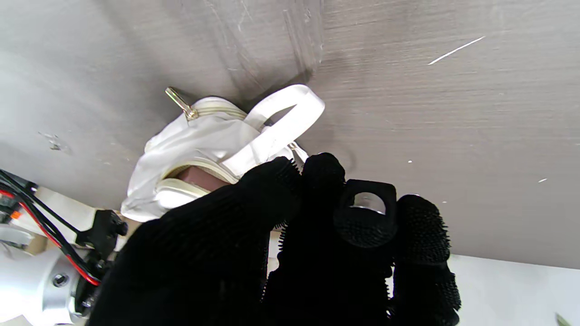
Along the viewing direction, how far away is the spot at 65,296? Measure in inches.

9.2

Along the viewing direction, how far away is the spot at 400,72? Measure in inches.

7.7

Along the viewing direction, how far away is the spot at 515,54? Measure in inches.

6.5

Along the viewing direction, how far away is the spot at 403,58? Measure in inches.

7.3

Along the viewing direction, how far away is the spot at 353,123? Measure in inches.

10.4

